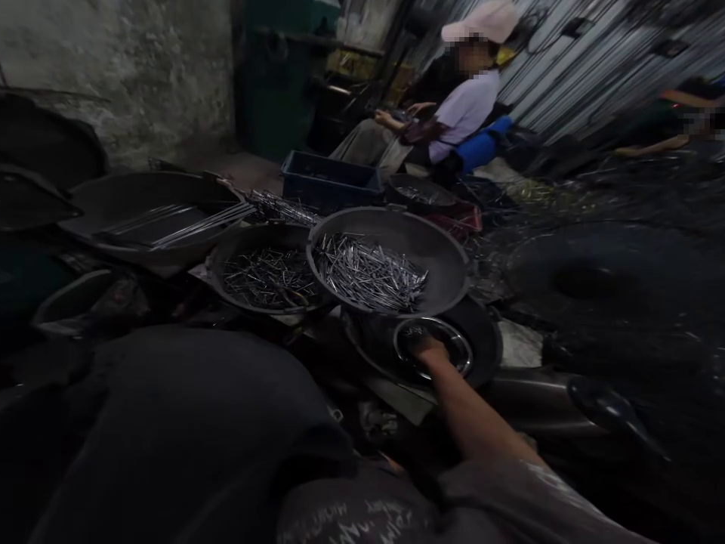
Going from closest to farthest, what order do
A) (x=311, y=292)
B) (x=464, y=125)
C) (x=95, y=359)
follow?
(x=95, y=359) → (x=311, y=292) → (x=464, y=125)

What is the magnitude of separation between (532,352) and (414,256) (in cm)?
50.8

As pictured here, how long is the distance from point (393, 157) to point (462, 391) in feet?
5.064

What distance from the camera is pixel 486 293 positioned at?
1376 millimetres

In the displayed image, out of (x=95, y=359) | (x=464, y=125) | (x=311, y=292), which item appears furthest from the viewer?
(x=464, y=125)

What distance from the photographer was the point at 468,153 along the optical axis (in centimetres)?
134.9

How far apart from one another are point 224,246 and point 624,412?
879 mm

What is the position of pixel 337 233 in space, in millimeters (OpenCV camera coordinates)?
(-78, -147, 671)

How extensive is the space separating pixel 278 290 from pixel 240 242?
0.801 feet

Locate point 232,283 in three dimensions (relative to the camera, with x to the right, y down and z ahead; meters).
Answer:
(-0.363, 0.043, 0.586)

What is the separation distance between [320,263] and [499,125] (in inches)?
57.60

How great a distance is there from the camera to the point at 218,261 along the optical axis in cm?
56.1

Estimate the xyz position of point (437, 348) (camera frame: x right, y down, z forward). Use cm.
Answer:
(14.7, 22.0, 56.0)

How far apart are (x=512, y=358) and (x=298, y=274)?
69.1 centimetres

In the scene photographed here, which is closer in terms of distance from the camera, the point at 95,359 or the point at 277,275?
the point at 95,359

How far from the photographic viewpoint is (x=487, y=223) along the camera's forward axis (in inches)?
65.05

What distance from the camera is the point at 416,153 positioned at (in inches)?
58.24

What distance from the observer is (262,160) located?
63.34 inches

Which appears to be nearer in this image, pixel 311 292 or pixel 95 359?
pixel 95 359

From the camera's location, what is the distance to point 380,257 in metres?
0.684

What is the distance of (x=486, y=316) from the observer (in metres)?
0.717

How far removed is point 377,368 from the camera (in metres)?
0.526
